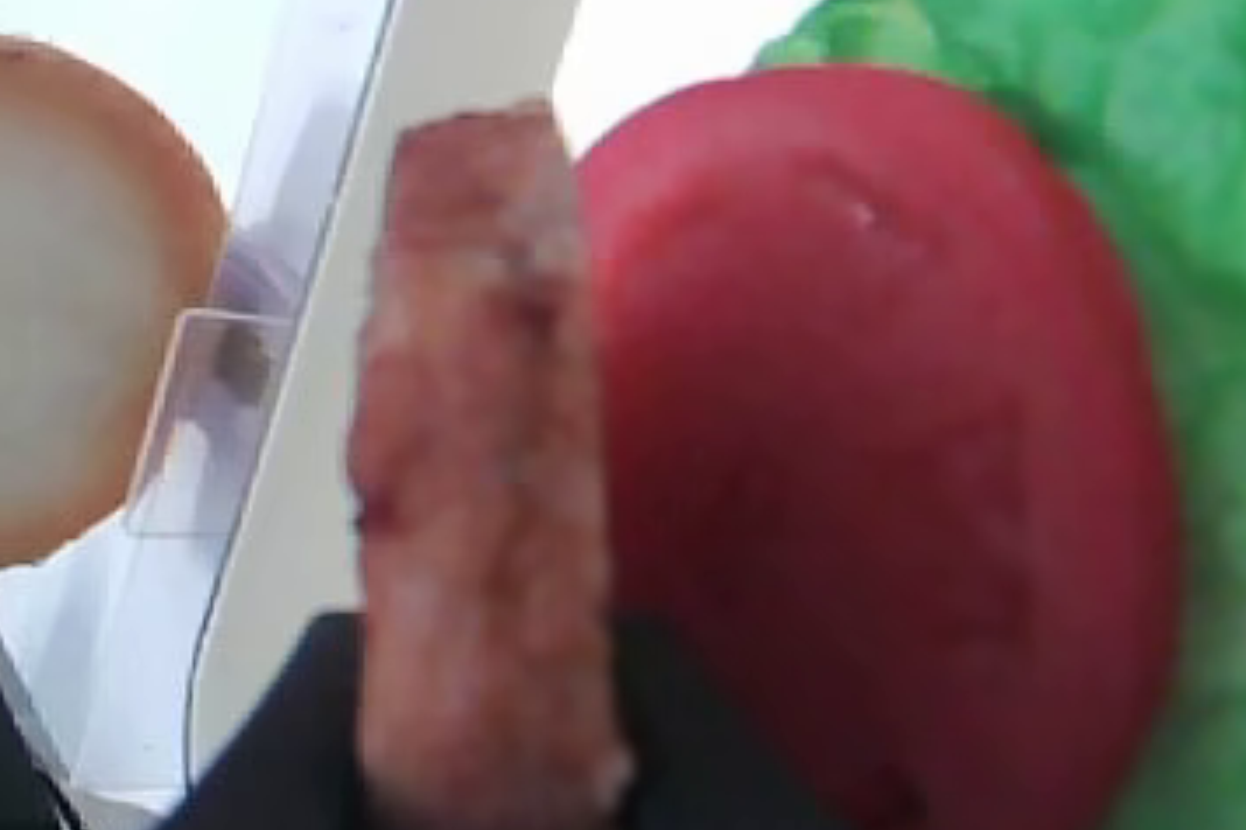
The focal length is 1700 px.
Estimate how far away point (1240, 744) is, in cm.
12.7
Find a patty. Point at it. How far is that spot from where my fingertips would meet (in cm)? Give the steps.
Where the fingertips would meet: pixel (482, 722), depth ≈ 12.2 cm
Patty: pixel (470, 390), depth ≈ 9.3 cm
Ahead = object depth − fingertip depth = 9.3 − 12.2 = -2.9 cm
Right of the fingertips ≈ -0.1 cm
Down from the fingertips ≈ -2.4 cm
Total distance = √(ahead² + right² + down²) = √((-2.9)² + (-0.1)² + (-2.4)²) = 3.8 cm
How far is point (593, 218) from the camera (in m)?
0.173
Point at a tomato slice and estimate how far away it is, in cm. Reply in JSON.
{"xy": [901, 499], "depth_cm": 14.2}
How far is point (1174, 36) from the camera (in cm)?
13.9
